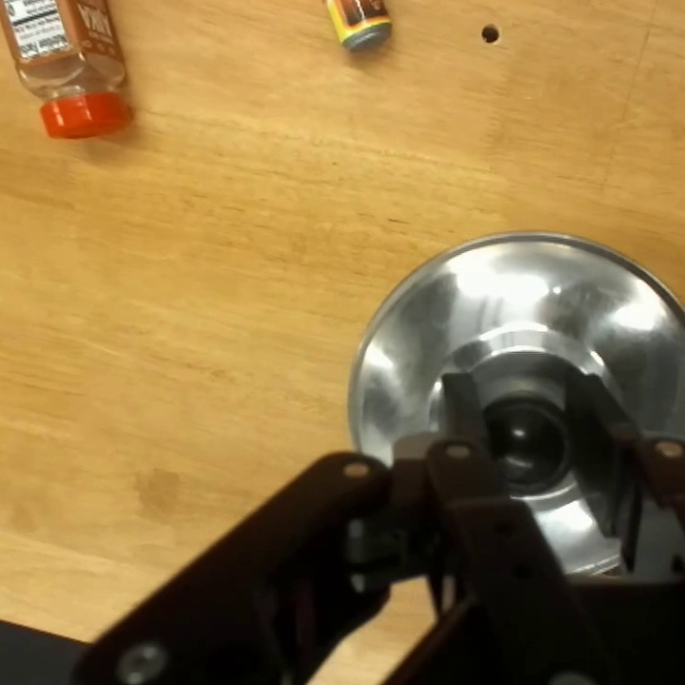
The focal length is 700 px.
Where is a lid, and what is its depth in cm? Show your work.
Position in the image: (88, 115)
Endpoints: (44, 123), (127, 108)
Size in the image = √((127 - 44)² + (123 - 108)²) = 84 px
Physical size ≈ 4.3 cm
Distance from the camera = focal length · physical size / size in the image = 700 · 4.3 / 84 = 35.8 cm
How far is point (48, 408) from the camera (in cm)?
46.0
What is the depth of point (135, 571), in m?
0.485
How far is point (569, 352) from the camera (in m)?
0.175
